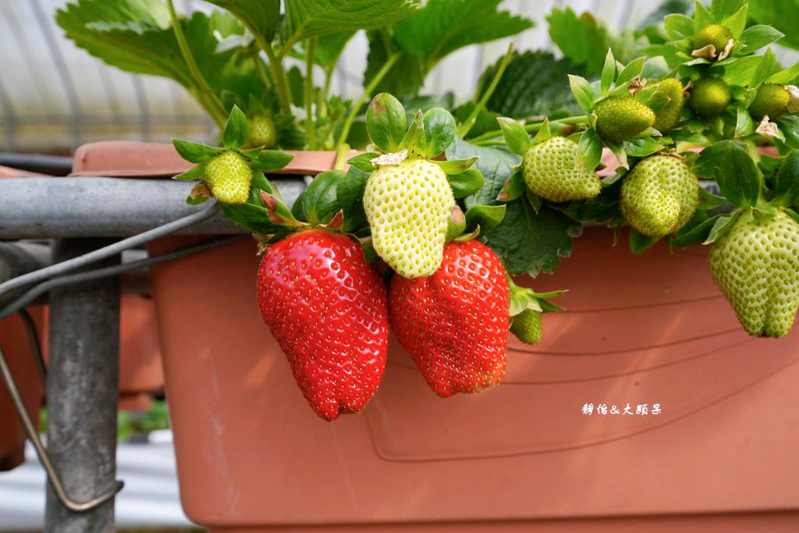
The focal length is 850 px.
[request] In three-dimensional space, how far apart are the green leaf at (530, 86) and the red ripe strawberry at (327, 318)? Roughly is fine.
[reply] Approximately 17cm.
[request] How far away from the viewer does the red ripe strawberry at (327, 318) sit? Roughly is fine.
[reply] Roughly 25cm.
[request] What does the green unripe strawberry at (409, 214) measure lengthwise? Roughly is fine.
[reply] Looks like 3cm.
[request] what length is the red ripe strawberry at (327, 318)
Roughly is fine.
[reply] 5cm.
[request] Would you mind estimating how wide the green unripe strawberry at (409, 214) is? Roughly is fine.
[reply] 2cm, roughly.
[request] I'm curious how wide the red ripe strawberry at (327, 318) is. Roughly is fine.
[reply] About 3cm.
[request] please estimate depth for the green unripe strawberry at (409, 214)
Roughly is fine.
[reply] The camera is 23cm from the green unripe strawberry at (409, 214).
